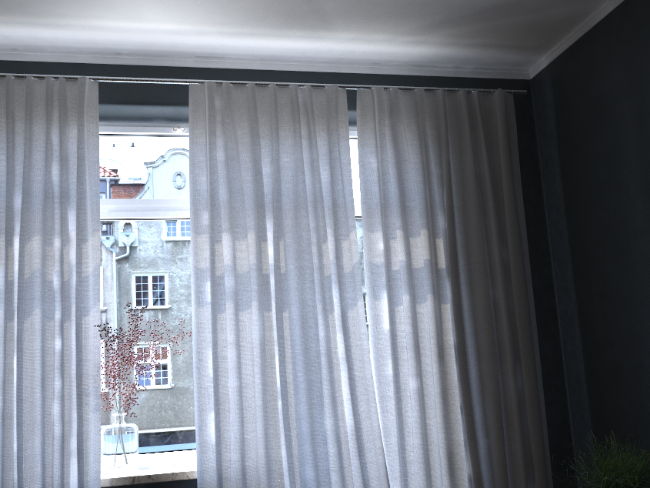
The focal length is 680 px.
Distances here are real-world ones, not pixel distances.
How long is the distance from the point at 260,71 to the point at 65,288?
1583mm

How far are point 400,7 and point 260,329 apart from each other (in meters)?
1.72

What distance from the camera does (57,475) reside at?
3.02m

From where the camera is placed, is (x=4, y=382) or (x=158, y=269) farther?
(x=158, y=269)

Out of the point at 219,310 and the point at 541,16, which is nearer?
the point at 219,310

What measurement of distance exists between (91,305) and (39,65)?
1.32 meters

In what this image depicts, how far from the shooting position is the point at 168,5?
127 inches

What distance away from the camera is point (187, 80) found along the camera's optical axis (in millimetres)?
3511

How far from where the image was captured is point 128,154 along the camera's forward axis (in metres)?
3.78

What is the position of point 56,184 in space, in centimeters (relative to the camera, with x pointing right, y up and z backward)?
(-129, 29, -328)

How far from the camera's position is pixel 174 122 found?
389 cm

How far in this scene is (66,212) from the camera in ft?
10.6

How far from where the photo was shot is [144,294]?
12.0ft

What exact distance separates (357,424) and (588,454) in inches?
52.4

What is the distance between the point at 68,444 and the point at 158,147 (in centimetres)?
166

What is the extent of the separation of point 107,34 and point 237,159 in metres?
0.90

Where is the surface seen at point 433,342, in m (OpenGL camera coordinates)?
(0.56, -0.52, -3.55)

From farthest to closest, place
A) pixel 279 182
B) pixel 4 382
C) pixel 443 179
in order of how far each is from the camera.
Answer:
pixel 443 179
pixel 279 182
pixel 4 382

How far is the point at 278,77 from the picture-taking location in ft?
12.6

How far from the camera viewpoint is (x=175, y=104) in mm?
3669

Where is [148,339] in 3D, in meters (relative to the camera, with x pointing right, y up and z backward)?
(-0.94, -0.51, -3.60)

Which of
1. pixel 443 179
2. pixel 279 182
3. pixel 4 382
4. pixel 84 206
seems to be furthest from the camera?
pixel 443 179

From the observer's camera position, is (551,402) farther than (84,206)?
Yes
